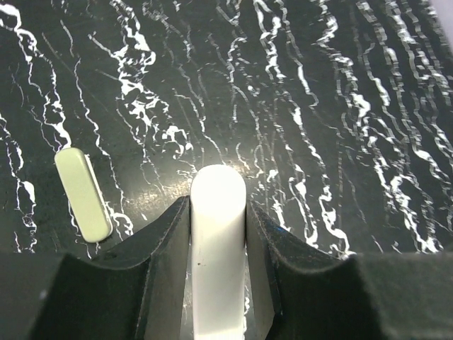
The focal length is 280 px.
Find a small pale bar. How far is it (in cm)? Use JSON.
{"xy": [83, 195], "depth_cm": 29.0}
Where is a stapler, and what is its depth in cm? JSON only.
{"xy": [218, 269], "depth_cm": 14.4}
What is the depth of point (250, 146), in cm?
39.7
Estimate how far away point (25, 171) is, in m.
0.322
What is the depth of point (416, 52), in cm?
51.3
